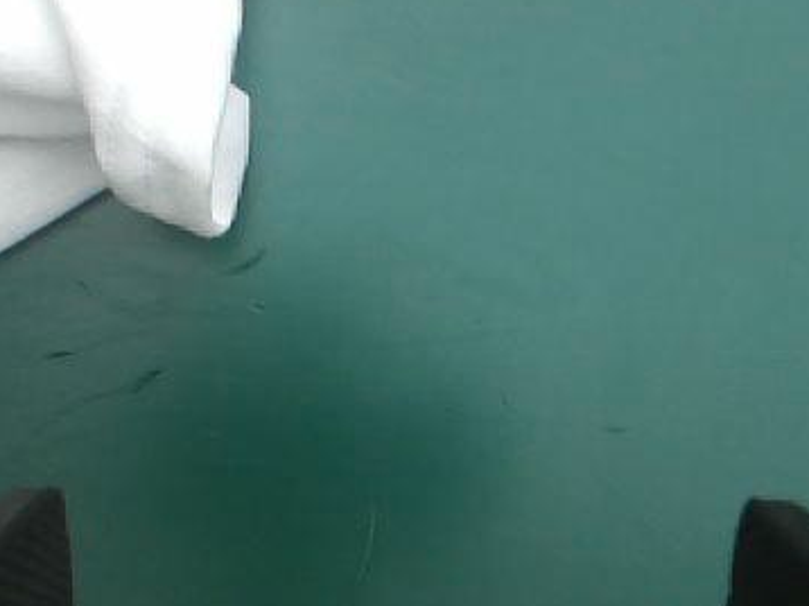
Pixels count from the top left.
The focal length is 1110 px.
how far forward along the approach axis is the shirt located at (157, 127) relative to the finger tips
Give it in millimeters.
121

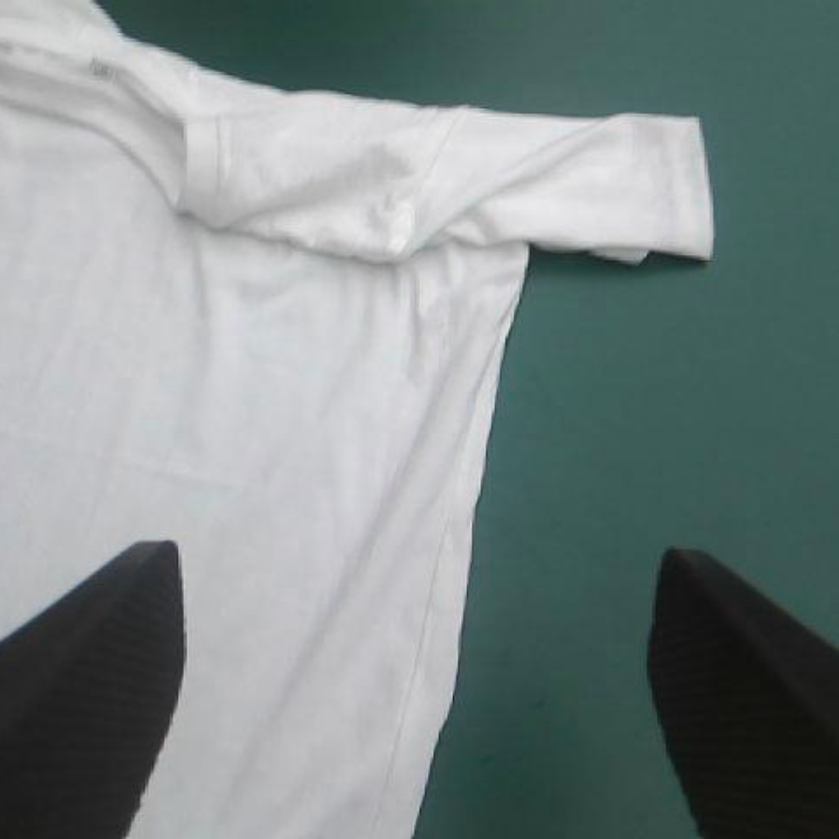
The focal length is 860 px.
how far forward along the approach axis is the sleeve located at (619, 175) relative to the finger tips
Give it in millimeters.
376

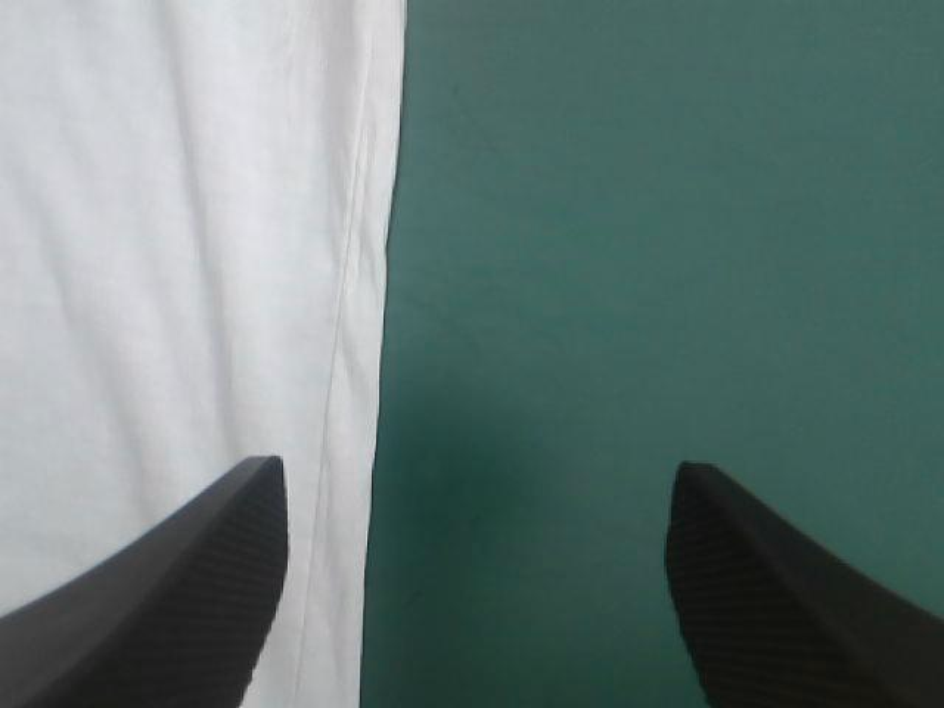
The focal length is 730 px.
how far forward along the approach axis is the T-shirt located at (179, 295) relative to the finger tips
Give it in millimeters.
142

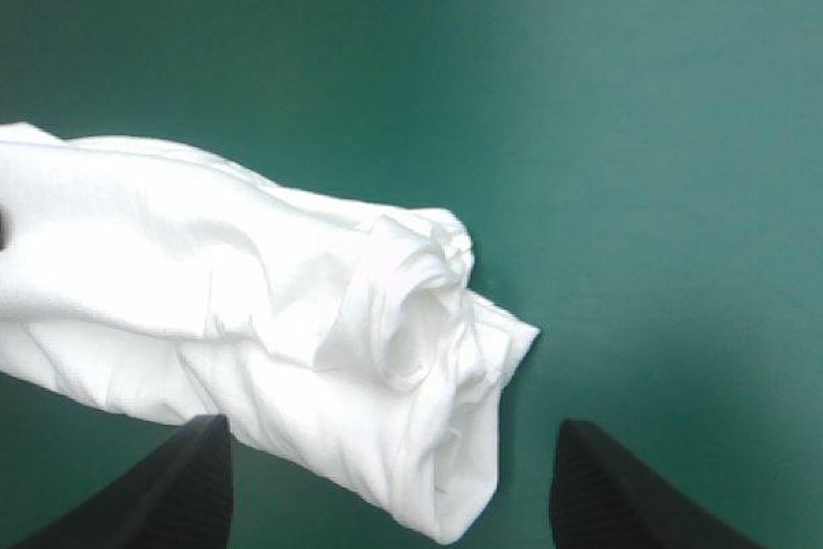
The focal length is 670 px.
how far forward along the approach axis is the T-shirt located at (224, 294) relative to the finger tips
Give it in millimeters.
115

